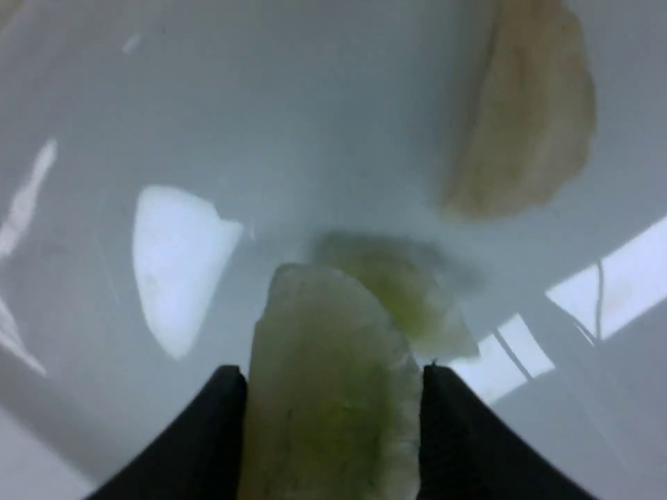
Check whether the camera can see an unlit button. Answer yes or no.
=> no
